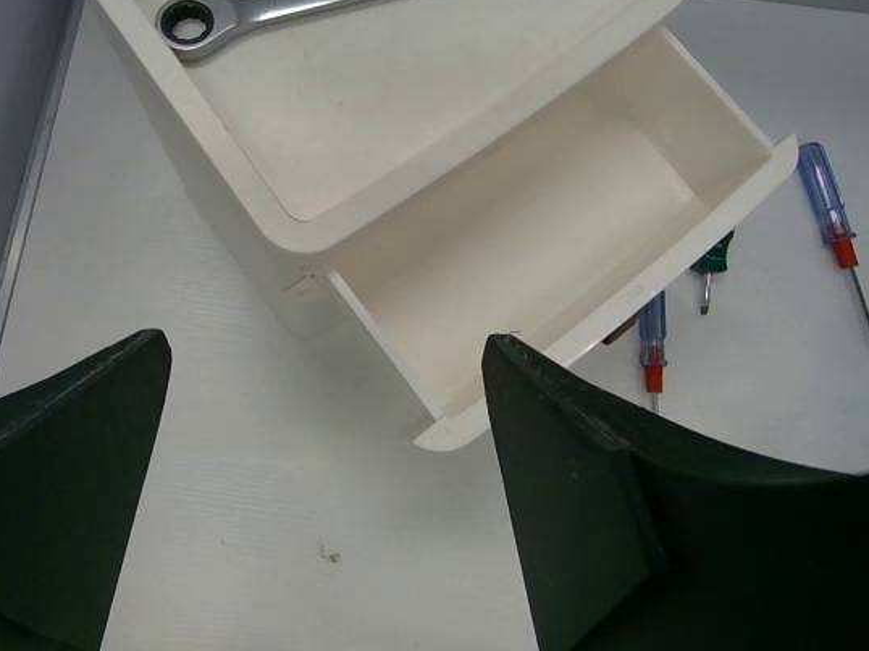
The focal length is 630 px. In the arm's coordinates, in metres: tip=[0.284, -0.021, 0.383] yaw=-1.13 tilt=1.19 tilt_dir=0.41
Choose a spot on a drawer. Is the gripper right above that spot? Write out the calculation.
Drawer: pixel (566, 231)
Spot straight below the gripper: (308, 435)
Gap right in the picture: about 0.150 m
Gap up in the picture: about 0.110 m
Picture right, in the arm's axes = (cos(yaw), sin(yaw)) = (cos(-1.13), sin(-1.13)) = (0.427, -0.904)
Picture up, in the arm's axes = (-sin(yaw), cos(yaw)) = (0.904, 0.427)
Move = gap right * picture right + gap up * picture up = 0.150 * (0.427, -0.904) + 0.110 * (0.904, 0.427) = (0.163, -0.089) m
New position = tip + move = (0.284, -0.021) + (0.163, -0.089) = (0.447, -0.110) m
Distance to move = sqrt(0.163^2 + (-0.089)^2) = 0.186 m
Lined up (within 0.02 m)? 0.186 >= 0.02, so no
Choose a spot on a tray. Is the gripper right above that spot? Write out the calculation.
Tray: pixel (404, 102)
Spot straight below the gripper: (308, 435)
Gap right in the picture: about 0.042 m
Gap up in the picture: about 0.147 m
Picture right, in the arm's axes = (cos(yaw), sin(yaw)) = (cos(-1.13), sin(-1.13)) = (0.427, -0.904)
Picture up, in the arm's axes = (-sin(yaw), cos(yaw)) = (0.904, 0.427)
Move = gap right * picture right + gap up * picture up = 0.042 * (0.427, -0.904) + 0.147 * (0.904, 0.427) = (0.151, 0.025) m
New position = tip + move = (0.284, -0.021) + (0.151, 0.025) = (0.435, 0.004) m
Distance to move = sqrt(0.151^2 + 0.025^2) = 0.153 m
Lined up (within 0.02 m)? 0.153 >= 0.02, so no
